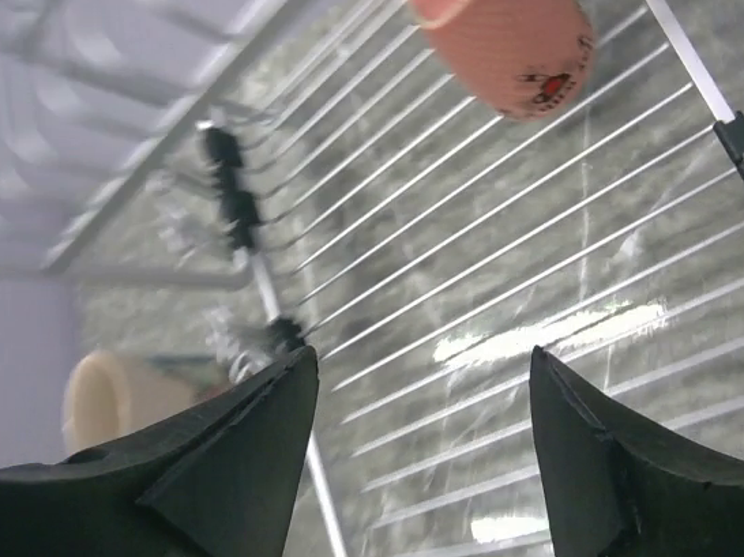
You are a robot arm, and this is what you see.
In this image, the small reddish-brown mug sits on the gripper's right.
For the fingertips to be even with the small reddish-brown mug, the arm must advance 161 mm.
